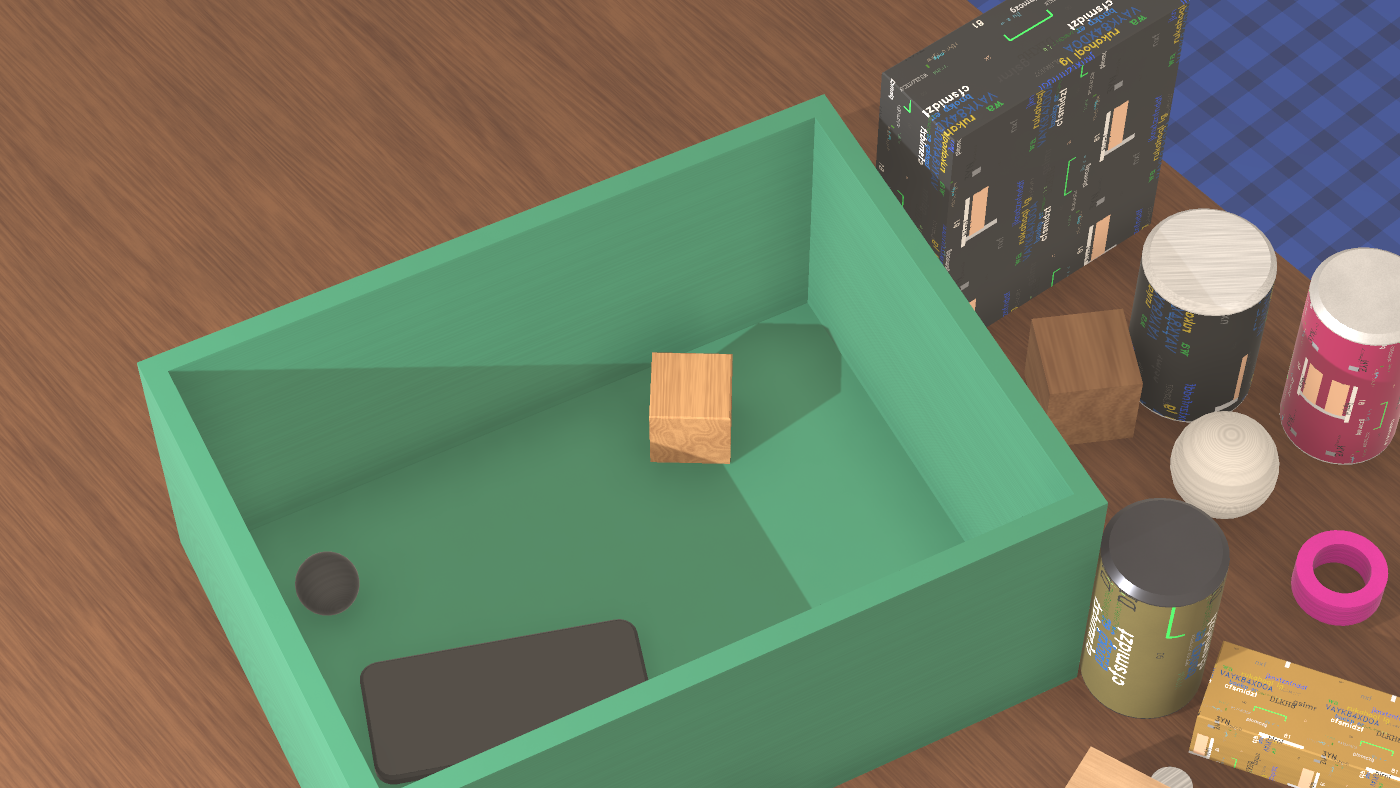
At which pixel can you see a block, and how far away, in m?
[1085, 375], 1.811 m

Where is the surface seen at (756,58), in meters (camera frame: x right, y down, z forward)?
(0.035, -0.208, 2.017)

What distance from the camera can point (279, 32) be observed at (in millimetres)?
2030

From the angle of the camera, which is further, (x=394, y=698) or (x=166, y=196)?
(x=166, y=196)

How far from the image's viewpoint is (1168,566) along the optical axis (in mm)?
1656

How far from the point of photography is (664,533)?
5.939ft

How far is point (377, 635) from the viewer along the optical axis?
1772mm

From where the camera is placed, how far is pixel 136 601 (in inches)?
70.43

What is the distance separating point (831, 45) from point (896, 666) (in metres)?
0.516

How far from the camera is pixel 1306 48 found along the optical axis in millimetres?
3131

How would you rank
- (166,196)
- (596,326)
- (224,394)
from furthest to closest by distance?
(166,196)
(596,326)
(224,394)

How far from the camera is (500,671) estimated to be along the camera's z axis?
5.740ft

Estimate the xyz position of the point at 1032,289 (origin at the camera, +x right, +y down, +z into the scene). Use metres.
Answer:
(0.194, -0.061, 1.899)

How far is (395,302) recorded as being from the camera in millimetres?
1716

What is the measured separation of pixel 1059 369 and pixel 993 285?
77 millimetres

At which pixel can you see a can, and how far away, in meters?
[1153,607], 1.649 meters

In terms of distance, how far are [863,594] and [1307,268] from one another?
148.1 cm

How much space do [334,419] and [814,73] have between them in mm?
418

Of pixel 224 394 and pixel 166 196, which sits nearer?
pixel 224 394
